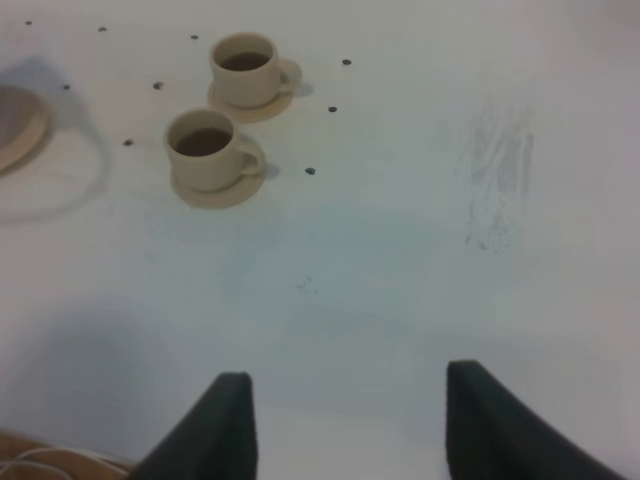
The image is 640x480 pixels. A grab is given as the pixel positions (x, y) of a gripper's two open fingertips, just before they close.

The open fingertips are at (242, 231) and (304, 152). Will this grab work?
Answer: No

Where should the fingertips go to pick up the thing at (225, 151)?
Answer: [[160, 177], [266, 151]]

